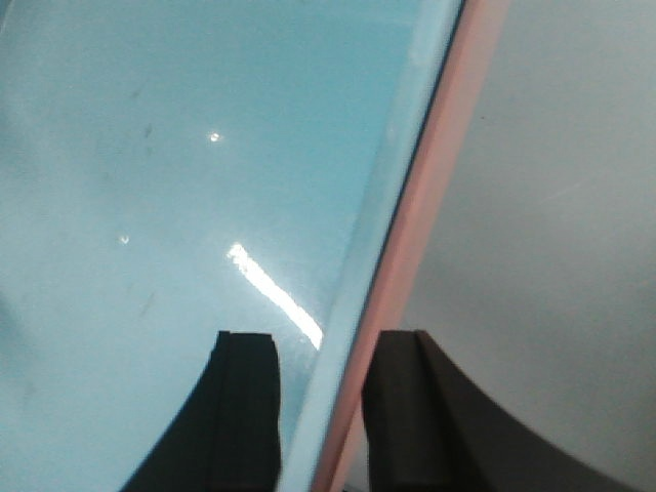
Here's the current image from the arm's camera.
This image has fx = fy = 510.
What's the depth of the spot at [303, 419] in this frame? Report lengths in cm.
12.6cm.
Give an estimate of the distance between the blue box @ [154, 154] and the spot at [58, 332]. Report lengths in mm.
85mm.
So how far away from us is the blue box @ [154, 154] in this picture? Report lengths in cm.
20.9cm.
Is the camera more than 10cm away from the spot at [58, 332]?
Yes.
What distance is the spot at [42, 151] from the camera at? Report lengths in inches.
8.8in.
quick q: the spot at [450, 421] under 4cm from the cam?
No.
